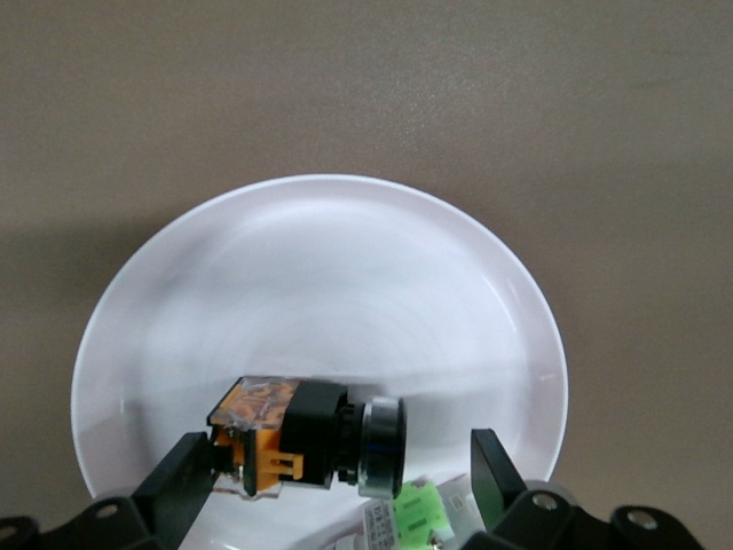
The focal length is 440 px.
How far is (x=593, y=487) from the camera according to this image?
20.6 cm

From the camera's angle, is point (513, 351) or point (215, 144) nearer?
point (215, 144)

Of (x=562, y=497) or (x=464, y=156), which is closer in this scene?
(x=562, y=497)

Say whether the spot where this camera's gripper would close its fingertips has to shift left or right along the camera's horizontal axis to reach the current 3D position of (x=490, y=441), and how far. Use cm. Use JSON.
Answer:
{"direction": "right", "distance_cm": 4.9}

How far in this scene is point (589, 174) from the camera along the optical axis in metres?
0.173

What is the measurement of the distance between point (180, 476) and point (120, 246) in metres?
0.086

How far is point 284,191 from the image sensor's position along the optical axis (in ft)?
0.494

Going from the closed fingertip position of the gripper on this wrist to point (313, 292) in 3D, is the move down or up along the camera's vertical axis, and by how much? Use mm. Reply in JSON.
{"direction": "up", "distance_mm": 54}

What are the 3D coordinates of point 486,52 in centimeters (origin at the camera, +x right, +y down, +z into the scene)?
(4.3, -8.2, 16.0)

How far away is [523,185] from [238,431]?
0.451 feet

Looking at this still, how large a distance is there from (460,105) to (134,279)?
0.132 m

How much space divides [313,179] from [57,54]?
0.312 feet

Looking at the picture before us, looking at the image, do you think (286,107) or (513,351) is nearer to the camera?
(286,107)

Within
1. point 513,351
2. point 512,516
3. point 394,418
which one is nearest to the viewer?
point 512,516

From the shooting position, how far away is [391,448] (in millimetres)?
146

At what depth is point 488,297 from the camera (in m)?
0.174

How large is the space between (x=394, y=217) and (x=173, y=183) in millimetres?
81

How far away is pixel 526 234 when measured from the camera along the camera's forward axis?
0.176 m

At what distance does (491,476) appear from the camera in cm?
12.1

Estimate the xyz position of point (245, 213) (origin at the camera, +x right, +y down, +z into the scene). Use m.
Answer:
(-0.043, -0.022, 0.155)

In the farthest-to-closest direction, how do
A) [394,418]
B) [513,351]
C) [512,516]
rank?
[513,351] > [394,418] > [512,516]

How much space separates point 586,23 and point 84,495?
0.885 ft

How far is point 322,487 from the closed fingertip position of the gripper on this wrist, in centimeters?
1.8

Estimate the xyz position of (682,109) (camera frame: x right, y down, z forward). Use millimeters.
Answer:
(122, -65, 171)

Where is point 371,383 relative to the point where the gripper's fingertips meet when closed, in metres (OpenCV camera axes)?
(0.012, -0.016, 0.017)

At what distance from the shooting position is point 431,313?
0.176 metres

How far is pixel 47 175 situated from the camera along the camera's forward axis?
154 millimetres
